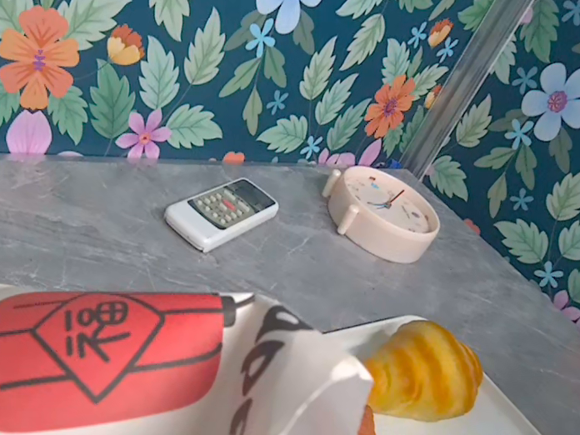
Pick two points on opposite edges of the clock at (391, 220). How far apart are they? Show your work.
Actual size: about 13.1 cm
Edges: (326, 184), (431, 242)
Size in pixels = sqrt((431 - 326)^2 + (242 - 184)^2) = 120 px
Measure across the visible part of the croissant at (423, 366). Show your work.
Actual size: about 7.4 cm
Edges: (423, 320), (423, 420)
Size in pixels = 420 - 320 = 100 px
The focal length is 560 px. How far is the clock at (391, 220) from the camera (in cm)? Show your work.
Depth = focal length * actual size / size in pixels = 560 * 13.1 / 120 = 61.1 cm
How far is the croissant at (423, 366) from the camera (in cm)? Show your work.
Depth = focal length * actual size / size in pixels = 560 * 7.4 / 100 = 41.4 cm
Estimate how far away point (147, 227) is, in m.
0.499
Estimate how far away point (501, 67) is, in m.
0.776
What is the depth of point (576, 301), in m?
0.732
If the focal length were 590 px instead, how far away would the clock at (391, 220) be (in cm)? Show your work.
Depth = focal length * actual size / size in pixels = 590 * 13.1 / 120 = 64.4 cm
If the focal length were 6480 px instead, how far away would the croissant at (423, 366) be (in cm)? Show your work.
Depth = focal length * actual size / size in pixels = 6480 * 7.4 / 100 = 479.5 cm
